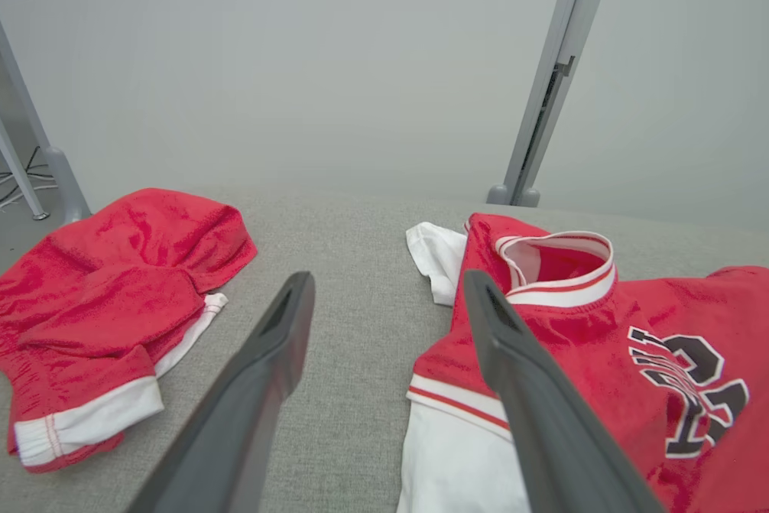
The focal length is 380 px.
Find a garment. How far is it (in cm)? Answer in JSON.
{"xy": [98, 309], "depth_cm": 24.2}
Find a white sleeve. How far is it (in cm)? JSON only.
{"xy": [435, 244], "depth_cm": 35.8}
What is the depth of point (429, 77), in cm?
68.3
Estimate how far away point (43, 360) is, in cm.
21.2
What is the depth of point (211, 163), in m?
0.791
